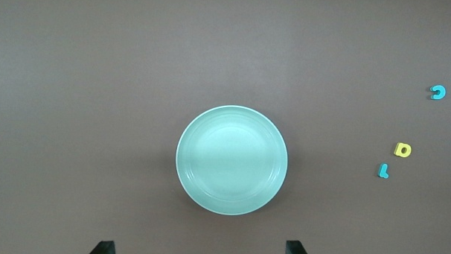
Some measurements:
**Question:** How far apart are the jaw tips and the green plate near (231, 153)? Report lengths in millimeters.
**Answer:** Approximately 368 mm

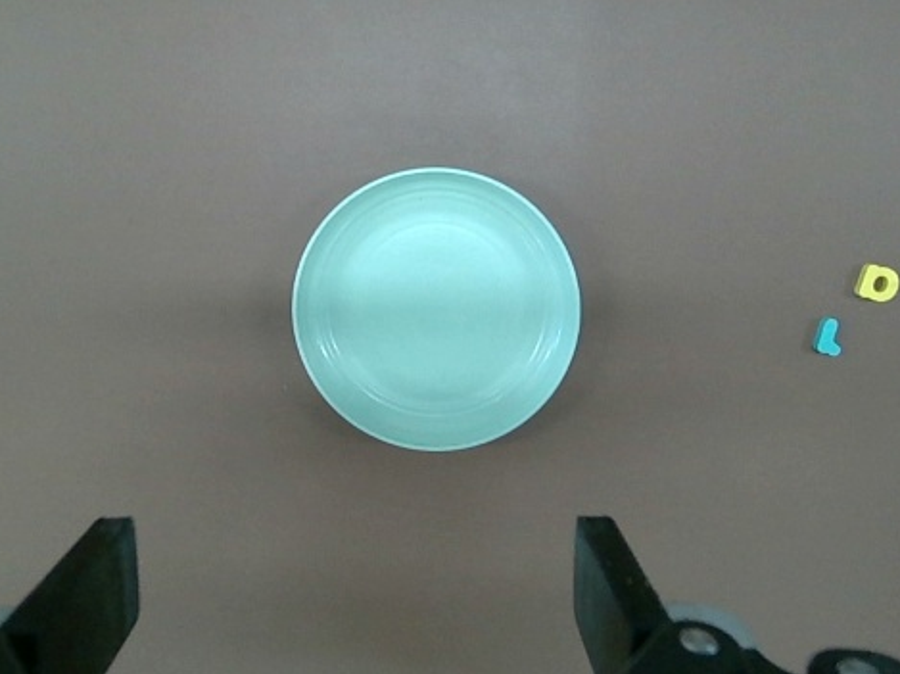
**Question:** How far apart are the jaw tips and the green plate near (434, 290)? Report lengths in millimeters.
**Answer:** Approximately 368 mm

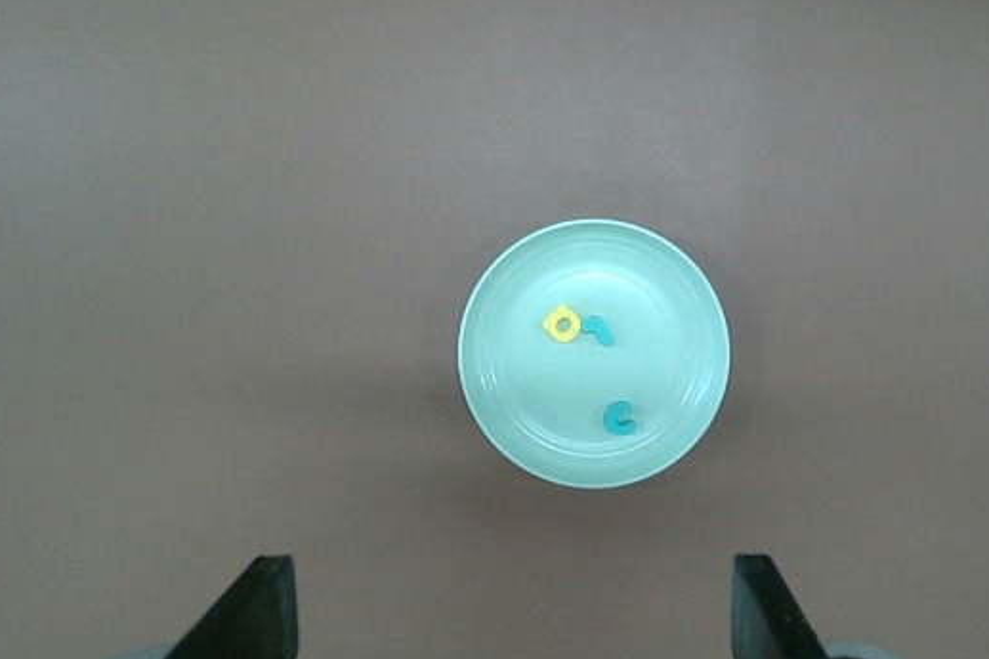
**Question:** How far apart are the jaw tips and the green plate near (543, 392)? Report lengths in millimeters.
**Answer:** Approximately 396 mm

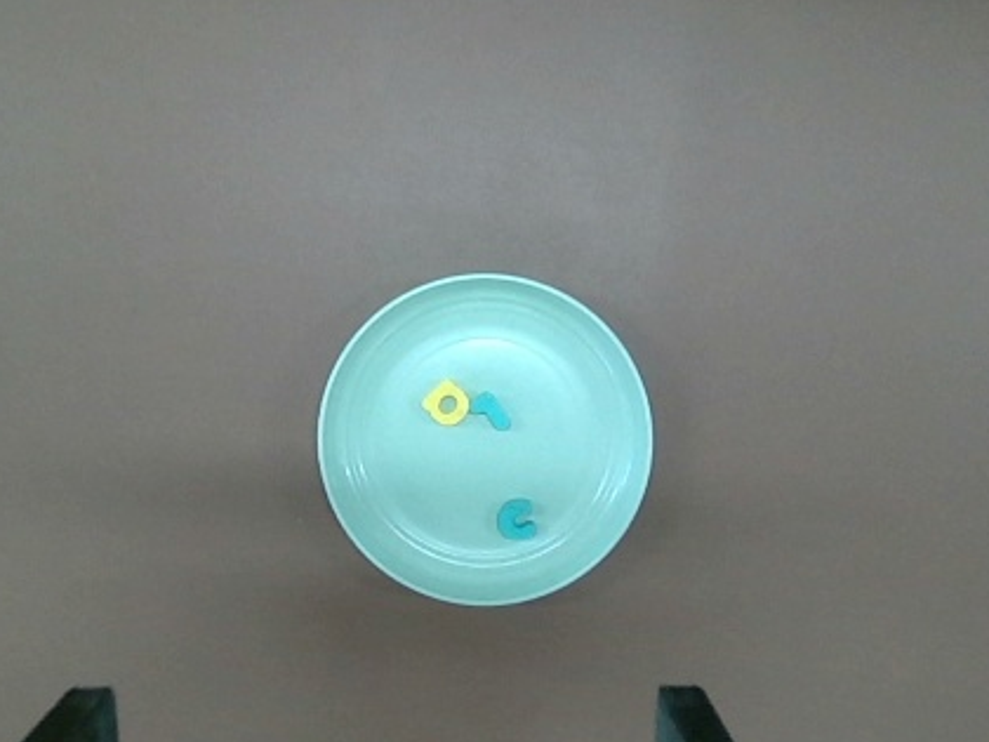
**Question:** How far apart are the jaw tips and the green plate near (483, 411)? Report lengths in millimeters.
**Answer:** Approximately 394 mm

